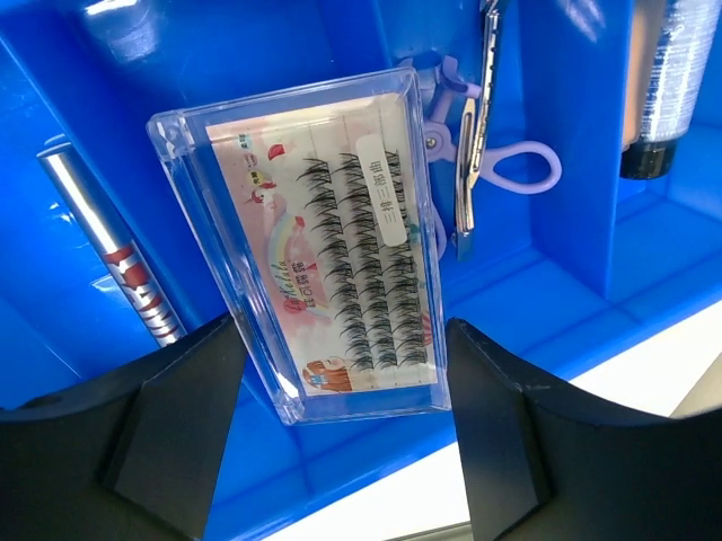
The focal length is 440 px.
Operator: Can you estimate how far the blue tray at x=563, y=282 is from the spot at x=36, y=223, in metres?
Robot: roughly 0.239 m
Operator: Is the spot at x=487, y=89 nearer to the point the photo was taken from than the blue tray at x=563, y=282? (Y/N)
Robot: Y
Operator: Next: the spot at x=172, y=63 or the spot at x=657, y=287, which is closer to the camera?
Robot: the spot at x=172, y=63
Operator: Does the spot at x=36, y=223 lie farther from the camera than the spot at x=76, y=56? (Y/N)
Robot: Y
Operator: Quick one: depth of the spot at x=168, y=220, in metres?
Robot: roughly 0.152 m
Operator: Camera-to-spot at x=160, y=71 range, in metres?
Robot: roughly 0.153 m
